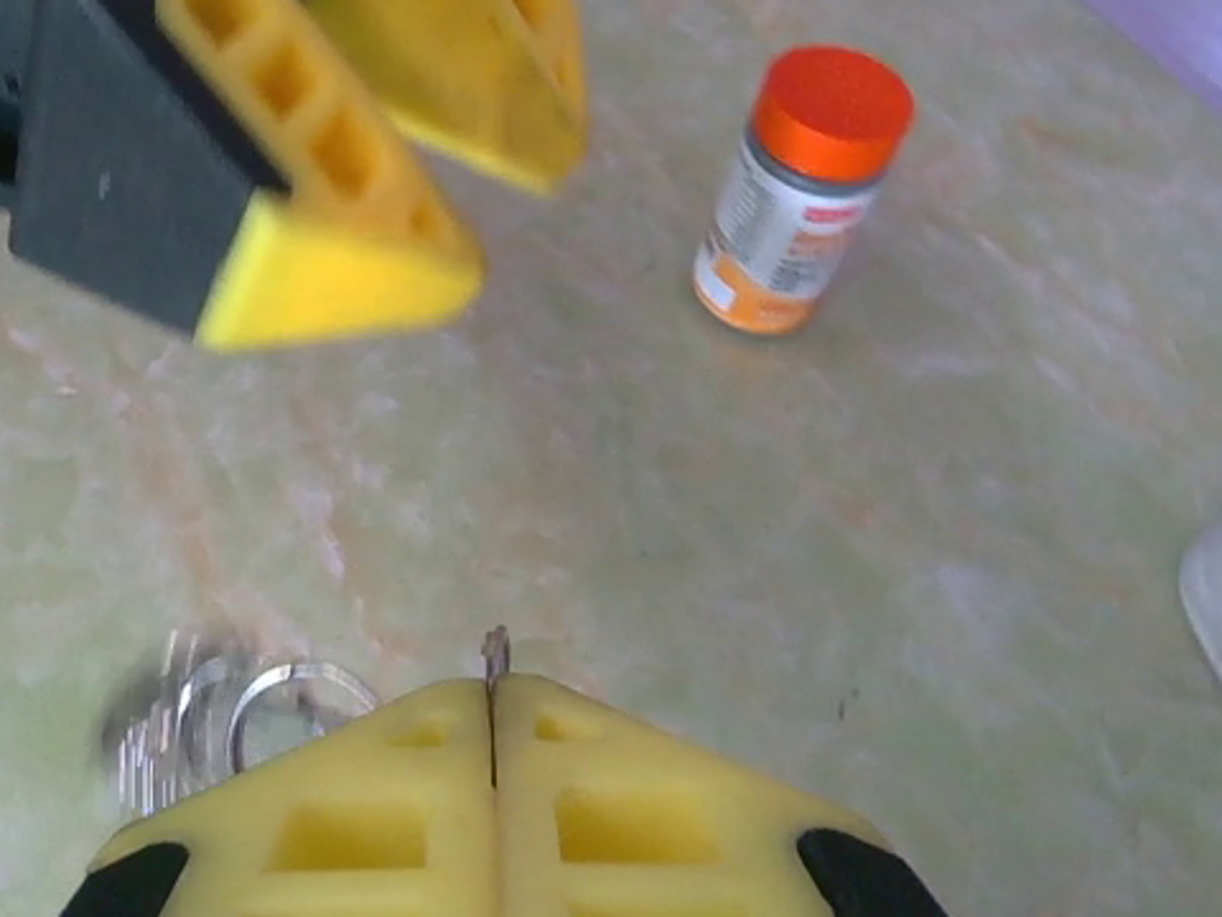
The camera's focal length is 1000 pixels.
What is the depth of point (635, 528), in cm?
35.2
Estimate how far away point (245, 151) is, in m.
0.118
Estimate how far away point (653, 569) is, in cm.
34.3
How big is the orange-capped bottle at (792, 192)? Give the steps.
True span ≈ 11.1 cm
Edge pixels: (731, 321), (860, 53)
Span in pixels = √((860 − 731)² + (321 − 53)²) = 297 px
